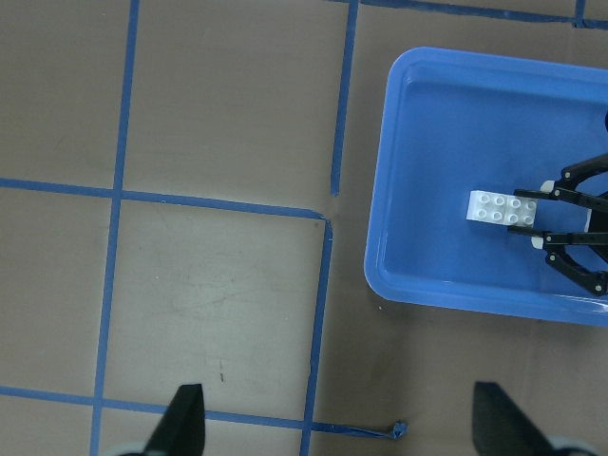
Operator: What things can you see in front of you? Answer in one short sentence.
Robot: I can see a blue tray, a white toy brick, black gripper-like fingers with pale tips, and a brownish-grey surface marked with blue tape lines.
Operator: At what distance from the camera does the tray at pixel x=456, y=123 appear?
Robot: 19.1 inches
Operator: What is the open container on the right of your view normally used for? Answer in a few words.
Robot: Holding or carrying small items.
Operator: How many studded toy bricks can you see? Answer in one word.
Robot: One
